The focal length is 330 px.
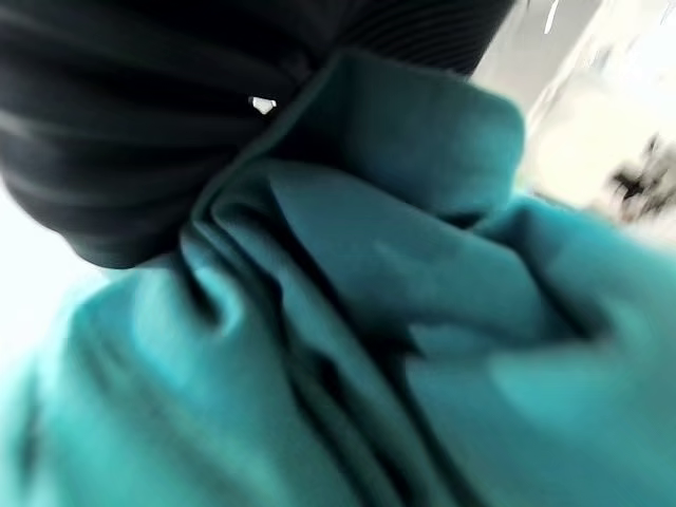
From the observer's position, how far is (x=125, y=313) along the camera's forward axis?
0.196ft

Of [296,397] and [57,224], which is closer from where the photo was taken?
[296,397]

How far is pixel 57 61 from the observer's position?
38 mm

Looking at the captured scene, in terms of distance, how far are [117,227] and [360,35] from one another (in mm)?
63

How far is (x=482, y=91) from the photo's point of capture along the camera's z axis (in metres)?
0.062

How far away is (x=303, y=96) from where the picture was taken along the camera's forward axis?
0.212ft

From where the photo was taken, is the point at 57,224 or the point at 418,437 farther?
the point at 57,224

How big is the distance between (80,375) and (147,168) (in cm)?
4.0

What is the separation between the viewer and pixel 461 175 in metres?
0.073

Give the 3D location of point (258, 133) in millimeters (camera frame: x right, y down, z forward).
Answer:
(-13, -28, 68)

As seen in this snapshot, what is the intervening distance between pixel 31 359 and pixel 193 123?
0.047 metres

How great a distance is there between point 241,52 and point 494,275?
0.054 meters

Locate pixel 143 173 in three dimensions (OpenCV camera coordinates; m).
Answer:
(-0.036, -0.019, 0.067)

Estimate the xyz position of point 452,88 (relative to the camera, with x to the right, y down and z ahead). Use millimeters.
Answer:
(24, -32, 60)

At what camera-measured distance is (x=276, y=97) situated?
64 millimetres

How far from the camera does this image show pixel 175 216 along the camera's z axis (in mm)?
73

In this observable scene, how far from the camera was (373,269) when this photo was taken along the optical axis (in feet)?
0.204

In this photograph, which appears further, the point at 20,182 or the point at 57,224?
the point at 57,224

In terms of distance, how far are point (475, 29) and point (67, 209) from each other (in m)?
0.093

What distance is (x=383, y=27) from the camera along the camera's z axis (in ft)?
0.210
